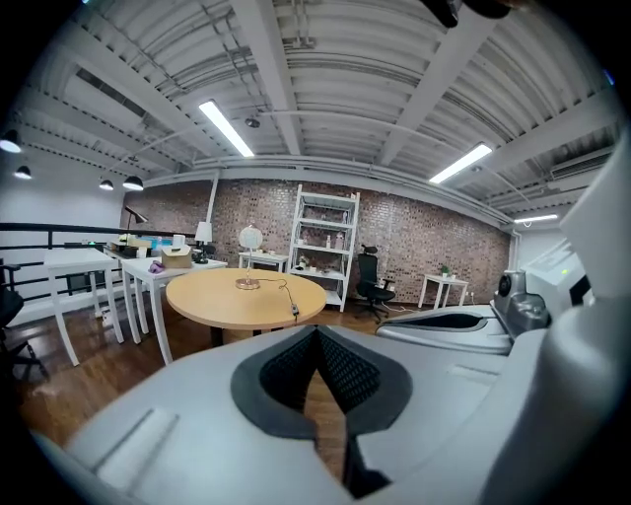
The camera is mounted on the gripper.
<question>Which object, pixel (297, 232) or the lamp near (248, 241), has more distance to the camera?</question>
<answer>pixel (297, 232)</answer>
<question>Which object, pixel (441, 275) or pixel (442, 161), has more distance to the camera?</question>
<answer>pixel (441, 275)</answer>
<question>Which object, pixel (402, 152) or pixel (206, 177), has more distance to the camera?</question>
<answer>pixel (206, 177)</answer>
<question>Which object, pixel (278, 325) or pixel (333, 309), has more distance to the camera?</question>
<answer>pixel (333, 309)</answer>
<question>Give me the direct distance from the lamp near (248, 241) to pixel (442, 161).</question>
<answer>around 3.53 metres</answer>
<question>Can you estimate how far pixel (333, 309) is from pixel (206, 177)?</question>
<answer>around 4.30 metres</answer>
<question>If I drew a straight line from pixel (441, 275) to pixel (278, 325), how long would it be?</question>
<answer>around 3.86 metres</answer>
